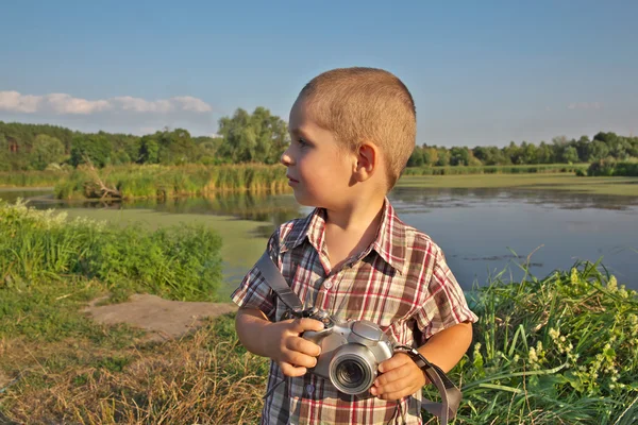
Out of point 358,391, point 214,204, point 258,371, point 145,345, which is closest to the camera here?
point 358,391

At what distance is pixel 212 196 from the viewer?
668 inches

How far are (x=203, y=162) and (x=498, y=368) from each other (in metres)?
25.9

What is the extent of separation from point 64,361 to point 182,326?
0.83 meters

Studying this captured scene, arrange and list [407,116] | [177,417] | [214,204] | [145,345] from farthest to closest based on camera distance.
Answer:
[214,204] → [145,345] → [177,417] → [407,116]

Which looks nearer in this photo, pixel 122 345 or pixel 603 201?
pixel 122 345

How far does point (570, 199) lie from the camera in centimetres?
1219

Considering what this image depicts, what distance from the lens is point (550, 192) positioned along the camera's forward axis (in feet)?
47.6

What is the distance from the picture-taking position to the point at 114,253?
486 centimetres

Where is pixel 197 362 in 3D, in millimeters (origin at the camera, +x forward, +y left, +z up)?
(2398, 579, -715)

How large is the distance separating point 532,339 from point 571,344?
0.24m

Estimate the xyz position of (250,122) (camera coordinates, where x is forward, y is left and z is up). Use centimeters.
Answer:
(2880, 391, 513)

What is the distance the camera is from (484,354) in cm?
201

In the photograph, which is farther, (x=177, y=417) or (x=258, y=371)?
(x=258, y=371)

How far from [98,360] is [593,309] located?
2.62 m

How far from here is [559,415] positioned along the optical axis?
1683 millimetres

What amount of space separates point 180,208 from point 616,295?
11900 millimetres

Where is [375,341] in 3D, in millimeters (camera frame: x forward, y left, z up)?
(868, -98, -222)

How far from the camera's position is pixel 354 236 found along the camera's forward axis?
1.11m

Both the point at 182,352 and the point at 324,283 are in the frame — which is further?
the point at 182,352

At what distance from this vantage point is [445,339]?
3.47 ft

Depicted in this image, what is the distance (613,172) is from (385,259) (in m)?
22.6

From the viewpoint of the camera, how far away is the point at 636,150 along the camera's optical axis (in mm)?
20719
